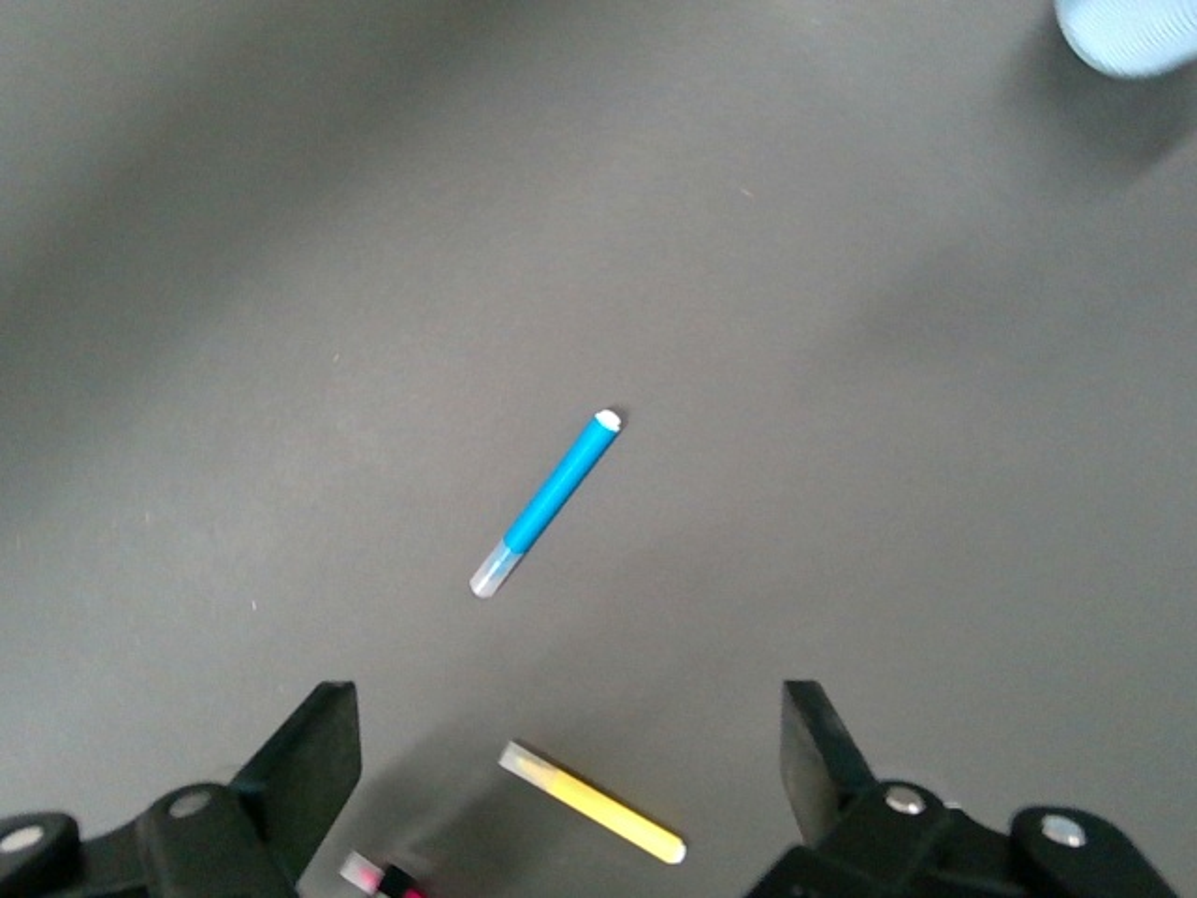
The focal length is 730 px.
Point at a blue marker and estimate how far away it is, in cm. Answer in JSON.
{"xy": [547, 502], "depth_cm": 40.6}
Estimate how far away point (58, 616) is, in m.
0.449
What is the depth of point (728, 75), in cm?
36.2
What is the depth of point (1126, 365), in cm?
38.5
